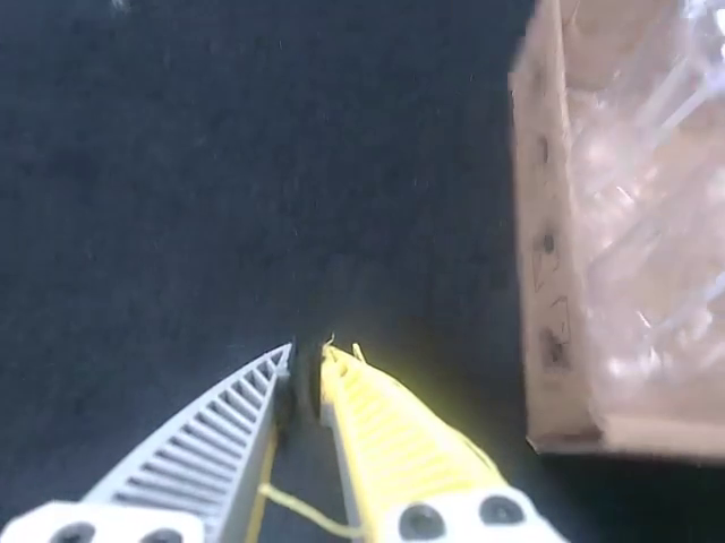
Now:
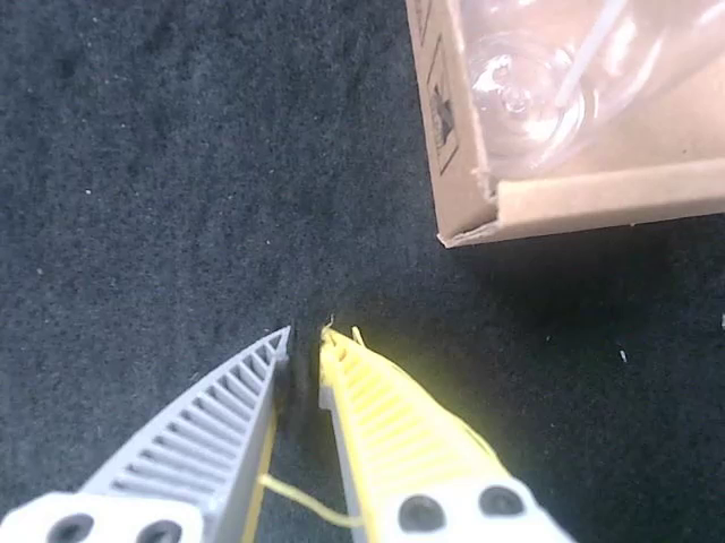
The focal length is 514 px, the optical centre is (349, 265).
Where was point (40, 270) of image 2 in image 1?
hidden
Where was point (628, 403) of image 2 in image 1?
out of view
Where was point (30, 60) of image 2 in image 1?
[249, 238]
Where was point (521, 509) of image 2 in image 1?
on the gripper
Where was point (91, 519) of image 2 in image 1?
on the gripper
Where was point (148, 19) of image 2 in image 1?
[341, 228]
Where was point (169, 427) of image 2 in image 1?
on the gripper
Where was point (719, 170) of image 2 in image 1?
out of view
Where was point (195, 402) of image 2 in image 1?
on the gripper
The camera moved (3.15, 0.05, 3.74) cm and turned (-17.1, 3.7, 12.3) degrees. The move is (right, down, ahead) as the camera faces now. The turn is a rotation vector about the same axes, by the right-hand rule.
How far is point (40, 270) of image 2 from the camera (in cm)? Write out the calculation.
Same point in image 1: hidden, so can't triangulate
Depth by eye ≈ 13.9 cm
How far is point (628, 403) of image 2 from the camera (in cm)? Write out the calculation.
Same point in image 1: out of view, so can't triangulate
Depth by eye ≈ 13.5 cm
